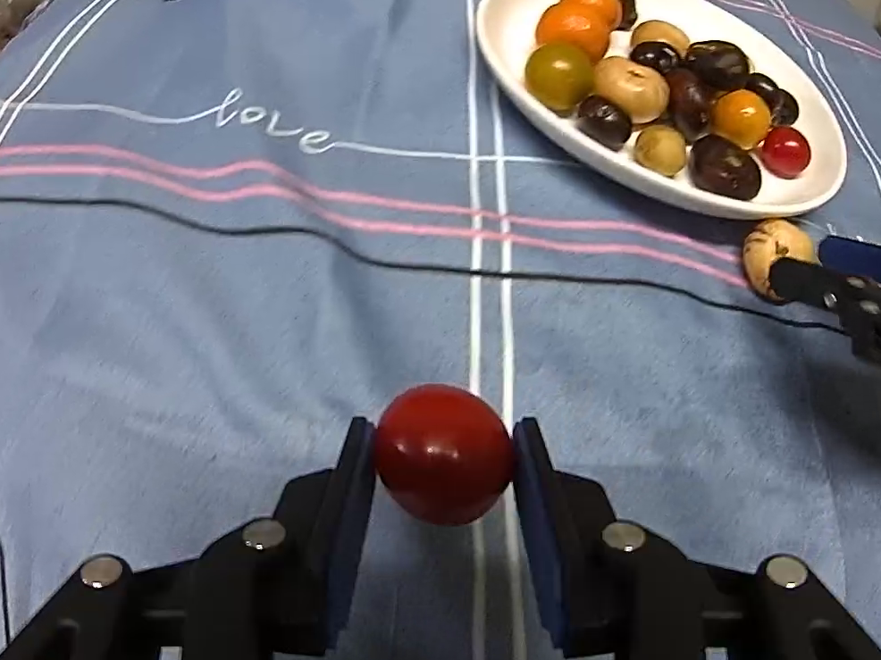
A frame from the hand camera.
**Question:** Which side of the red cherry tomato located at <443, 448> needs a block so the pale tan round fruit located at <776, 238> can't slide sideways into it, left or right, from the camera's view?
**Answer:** Right.

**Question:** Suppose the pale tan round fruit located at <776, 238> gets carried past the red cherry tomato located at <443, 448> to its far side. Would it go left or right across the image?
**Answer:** Left.

